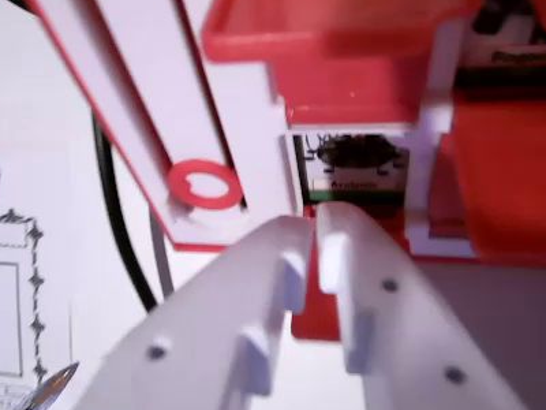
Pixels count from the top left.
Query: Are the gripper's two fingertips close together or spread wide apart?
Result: Close together
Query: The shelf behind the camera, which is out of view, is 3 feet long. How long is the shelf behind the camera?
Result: The shelf behind the camera is 3 feet long.
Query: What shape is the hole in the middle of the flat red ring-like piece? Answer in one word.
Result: Heart
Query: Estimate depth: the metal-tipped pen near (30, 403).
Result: It's about 17.3 centimeters away.
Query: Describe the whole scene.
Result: A pale two-fingered gripper points at a red and white structure with compartments, where a small card with a dark picture is visible. A flat red piece with a hole in it lies to the left of the card. Dark cables, a white sheet with a decorative printed border and a shiny pointed tip are at the left side.
